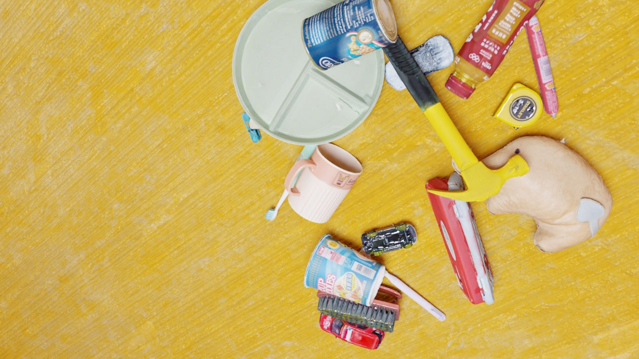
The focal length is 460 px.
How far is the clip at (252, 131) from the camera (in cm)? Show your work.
Endpoints: (243, 112), (257, 142)
Real size: about 5.5 cm
Apparent size = sqrt((257 - 243)^2 + (142 - 112)^2) = 33 px
Depth = focal length * real size / apparent size = 460 * 5.5 / 33 = 76.7 cm
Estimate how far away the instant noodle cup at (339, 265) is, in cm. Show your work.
Endpoints: (310, 257), (379, 287)
Real size: about 12.4 cm
Apparent size = sqrt((379 - 310)^2 + (287 - 257)^2) = 75 px
Depth = focal length * real size / apparent size = 460 * 12.4 / 75 = 76.1 cm
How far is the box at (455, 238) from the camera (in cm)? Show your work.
Endpoints: (441, 178), (481, 303)
Real size: about 20.1 cm
Apparent size = sqrt((481 - 441)^2 + (303 - 178)^2) = 131 px
Depth = focal length * real size / apparent size = 460 * 20.1 / 131 = 70.6 cm
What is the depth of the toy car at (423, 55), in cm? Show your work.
Endpoints: (385, 80), (451, 45)
Real size: about 10.9 cm
Apparent size = sqrt((451 - 385)^2 + (80 - 45)^2) = 75 px
Depth = focal length * real size / apparent size = 460 * 10.9 / 75 = 66.9 cm
